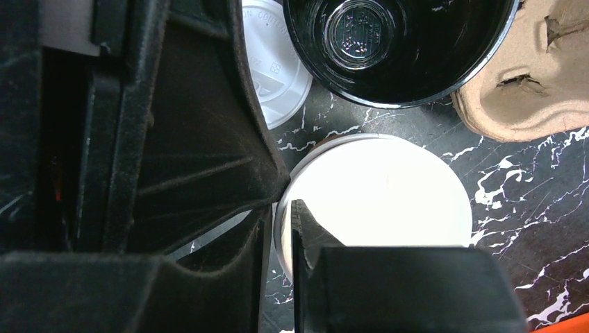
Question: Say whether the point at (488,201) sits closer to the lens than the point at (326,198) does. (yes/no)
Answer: no

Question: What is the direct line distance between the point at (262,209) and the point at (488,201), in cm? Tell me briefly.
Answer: Approximately 20.4 cm.

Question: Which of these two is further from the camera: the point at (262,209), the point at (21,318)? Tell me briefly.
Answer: The farther one is the point at (262,209).

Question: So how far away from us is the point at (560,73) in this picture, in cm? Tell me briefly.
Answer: 19.5 cm from the camera.

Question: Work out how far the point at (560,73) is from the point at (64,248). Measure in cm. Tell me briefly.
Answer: Around 27.0 cm, point to point.

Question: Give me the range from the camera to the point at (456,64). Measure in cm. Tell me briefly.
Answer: That's 12.6 cm.

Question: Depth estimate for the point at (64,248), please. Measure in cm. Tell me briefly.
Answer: Roughly 6.1 cm from the viewpoint.

